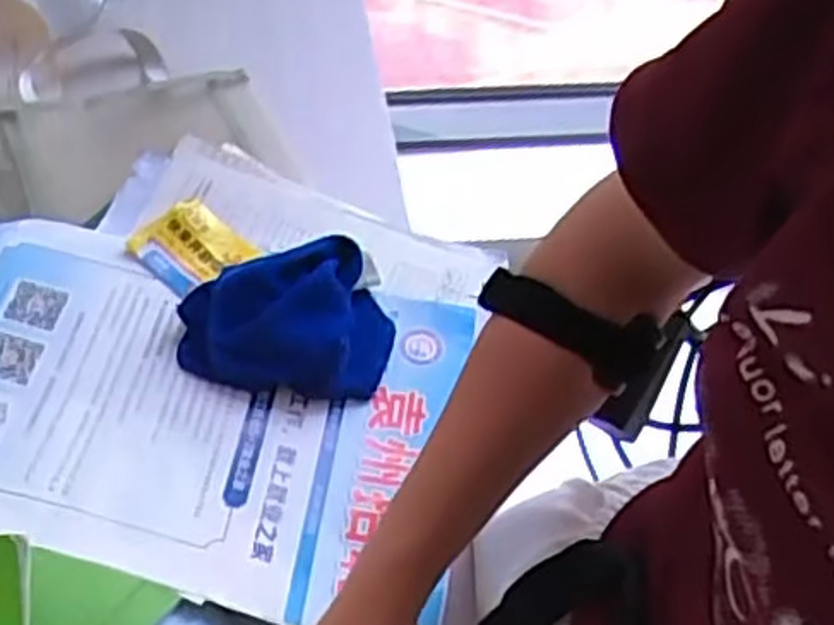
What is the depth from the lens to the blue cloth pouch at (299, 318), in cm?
65.3
